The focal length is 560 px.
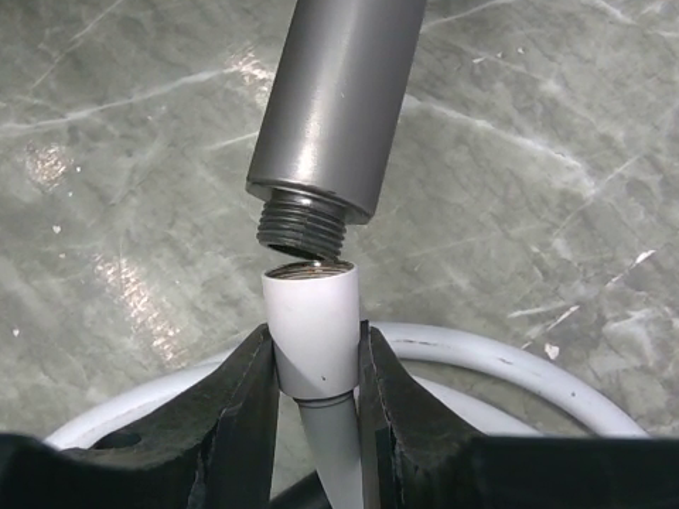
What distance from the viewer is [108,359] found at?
0.223m

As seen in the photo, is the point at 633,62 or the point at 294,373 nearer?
the point at 294,373

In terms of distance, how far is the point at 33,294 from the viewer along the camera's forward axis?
22.4 cm

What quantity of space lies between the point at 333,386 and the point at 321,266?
1.14 inches

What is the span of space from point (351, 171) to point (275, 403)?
0.188 ft

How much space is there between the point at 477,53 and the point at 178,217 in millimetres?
144

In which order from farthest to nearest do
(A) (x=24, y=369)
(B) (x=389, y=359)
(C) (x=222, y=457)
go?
(A) (x=24, y=369), (B) (x=389, y=359), (C) (x=222, y=457)

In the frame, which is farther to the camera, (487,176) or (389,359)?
(487,176)

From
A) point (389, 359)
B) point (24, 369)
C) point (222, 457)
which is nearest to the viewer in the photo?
point (222, 457)

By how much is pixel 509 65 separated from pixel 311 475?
18.7cm

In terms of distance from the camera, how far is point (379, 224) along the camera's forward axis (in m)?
0.231

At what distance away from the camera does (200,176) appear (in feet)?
0.756

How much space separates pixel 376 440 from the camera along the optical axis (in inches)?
3.00

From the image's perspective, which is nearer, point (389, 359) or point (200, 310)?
point (389, 359)

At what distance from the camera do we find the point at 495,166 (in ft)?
0.771

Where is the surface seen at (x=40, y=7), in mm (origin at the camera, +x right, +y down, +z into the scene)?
(-126, -104, 234)

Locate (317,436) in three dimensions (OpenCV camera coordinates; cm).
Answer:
(-0.6, 4.5, 13.8)

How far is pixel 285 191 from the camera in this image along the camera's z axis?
127 mm

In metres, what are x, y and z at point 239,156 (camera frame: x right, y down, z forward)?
(-0.041, -0.041, 0.232)

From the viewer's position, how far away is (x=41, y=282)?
225 mm

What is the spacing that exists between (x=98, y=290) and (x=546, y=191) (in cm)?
19.0

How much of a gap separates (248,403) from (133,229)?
153mm

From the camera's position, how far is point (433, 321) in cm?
22.9
